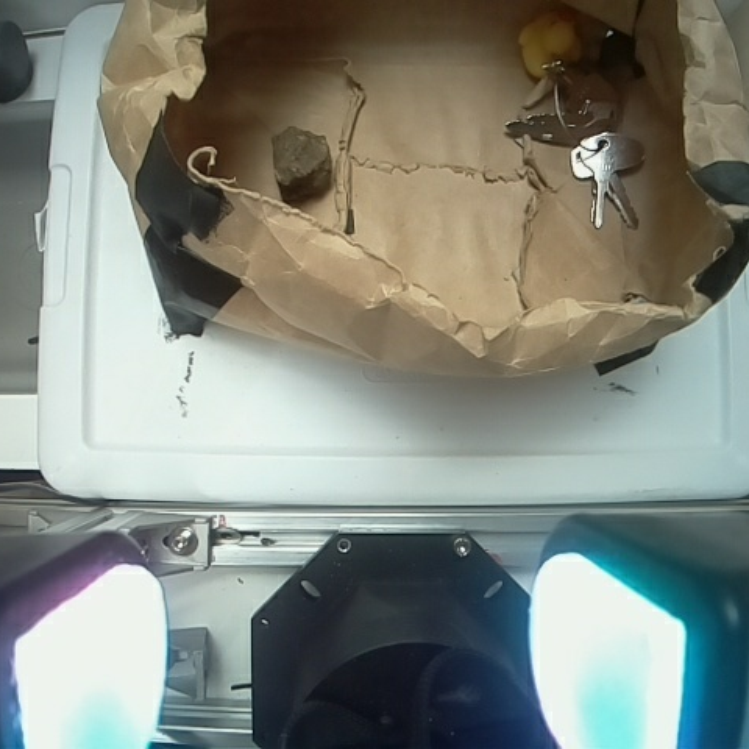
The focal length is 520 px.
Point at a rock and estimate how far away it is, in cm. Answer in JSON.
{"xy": [303, 164], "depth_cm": 26.1}
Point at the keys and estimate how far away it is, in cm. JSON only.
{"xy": [599, 163], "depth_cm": 27.9}
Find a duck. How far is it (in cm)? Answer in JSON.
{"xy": [551, 38], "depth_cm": 26.2}
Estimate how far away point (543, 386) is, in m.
0.28
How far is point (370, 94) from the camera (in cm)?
29.1
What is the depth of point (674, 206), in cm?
26.1
